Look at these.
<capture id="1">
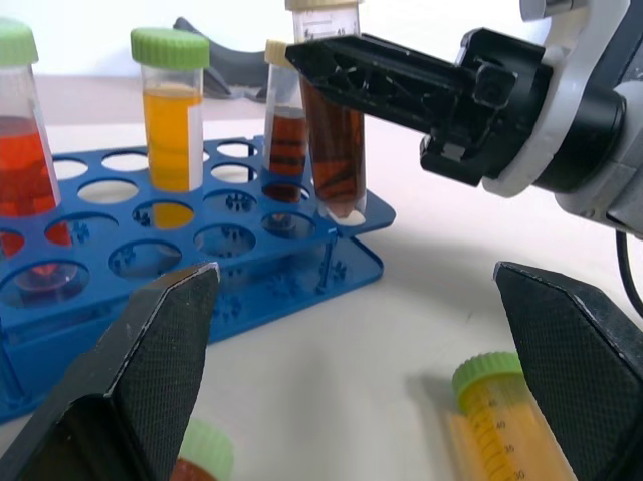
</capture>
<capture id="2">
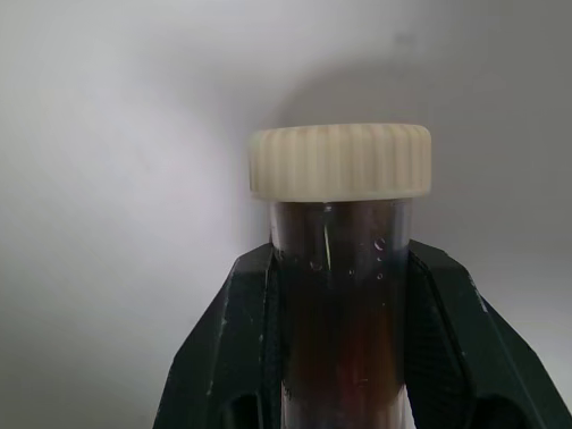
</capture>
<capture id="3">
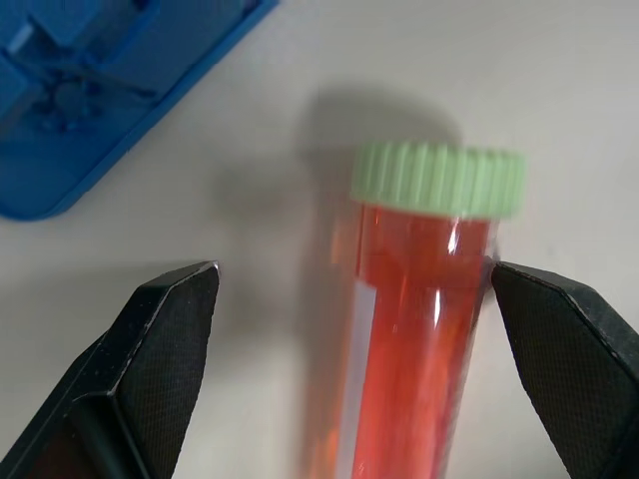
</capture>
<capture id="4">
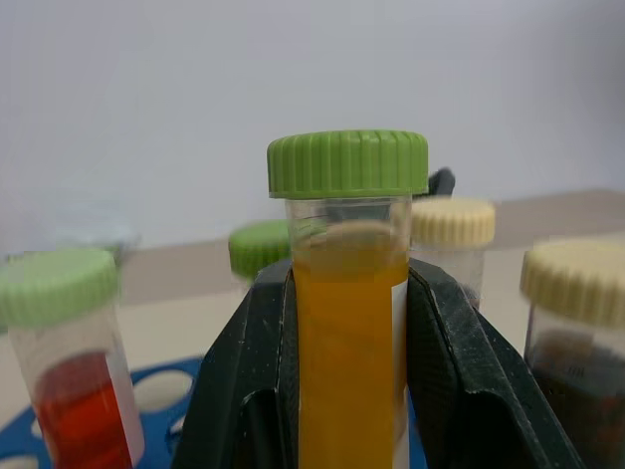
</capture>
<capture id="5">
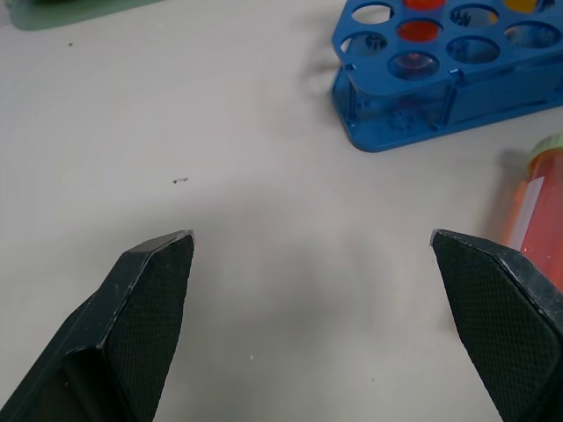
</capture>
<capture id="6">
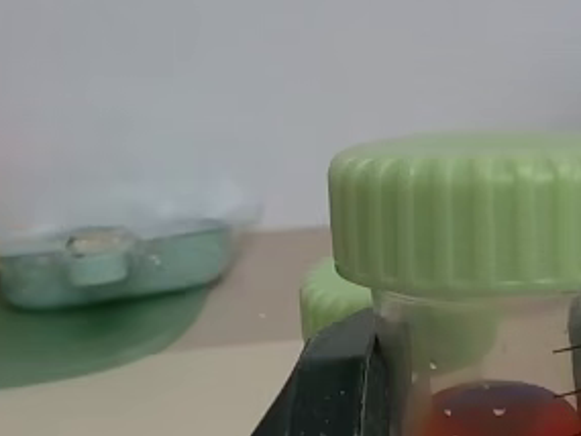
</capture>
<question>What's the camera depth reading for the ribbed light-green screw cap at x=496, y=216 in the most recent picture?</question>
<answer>about 68 mm</answer>
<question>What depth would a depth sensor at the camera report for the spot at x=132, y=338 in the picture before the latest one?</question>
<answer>about 64 mm</answer>
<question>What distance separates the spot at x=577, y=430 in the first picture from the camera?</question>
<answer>about 70 mm</answer>
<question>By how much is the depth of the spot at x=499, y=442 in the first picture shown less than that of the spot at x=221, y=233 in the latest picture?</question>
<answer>361 mm</answer>
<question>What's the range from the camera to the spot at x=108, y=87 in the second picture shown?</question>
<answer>about 96 mm</answer>
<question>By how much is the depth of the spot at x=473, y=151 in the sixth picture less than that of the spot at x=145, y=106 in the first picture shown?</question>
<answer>112 mm</answer>
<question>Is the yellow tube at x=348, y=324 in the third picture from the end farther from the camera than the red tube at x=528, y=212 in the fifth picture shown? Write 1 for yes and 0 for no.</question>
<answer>0</answer>
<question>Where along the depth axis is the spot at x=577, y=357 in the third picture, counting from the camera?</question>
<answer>about 68 mm</answer>
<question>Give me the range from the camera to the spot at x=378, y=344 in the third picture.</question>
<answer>about 90 mm</answer>
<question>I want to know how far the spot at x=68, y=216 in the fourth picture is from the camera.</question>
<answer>about 490 mm</answer>
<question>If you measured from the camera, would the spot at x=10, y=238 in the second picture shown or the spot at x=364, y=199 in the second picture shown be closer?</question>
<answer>the spot at x=364, y=199 in the second picture shown</answer>
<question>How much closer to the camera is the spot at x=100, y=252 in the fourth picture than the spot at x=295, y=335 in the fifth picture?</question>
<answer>26 mm</answer>
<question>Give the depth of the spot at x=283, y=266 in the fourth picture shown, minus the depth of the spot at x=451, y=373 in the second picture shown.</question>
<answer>31 mm</answer>
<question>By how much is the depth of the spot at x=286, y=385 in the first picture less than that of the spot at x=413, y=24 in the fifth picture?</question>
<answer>50 mm</answer>
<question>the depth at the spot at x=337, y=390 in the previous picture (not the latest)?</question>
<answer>about 139 mm</answer>
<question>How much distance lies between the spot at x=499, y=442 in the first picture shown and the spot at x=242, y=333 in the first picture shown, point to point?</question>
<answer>about 118 mm</answer>
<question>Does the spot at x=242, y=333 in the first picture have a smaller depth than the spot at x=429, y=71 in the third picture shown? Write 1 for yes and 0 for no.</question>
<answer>0</answer>
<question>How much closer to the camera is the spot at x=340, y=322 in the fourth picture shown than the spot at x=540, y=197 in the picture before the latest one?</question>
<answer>82 mm</answer>
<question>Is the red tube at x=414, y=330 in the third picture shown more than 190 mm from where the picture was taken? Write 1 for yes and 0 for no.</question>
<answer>0</answer>
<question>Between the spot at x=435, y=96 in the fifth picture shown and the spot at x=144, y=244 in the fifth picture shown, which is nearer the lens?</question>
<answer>the spot at x=144, y=244 in the fifth picture shown</answer>
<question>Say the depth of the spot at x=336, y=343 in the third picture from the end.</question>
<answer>about 79 mm</answer>
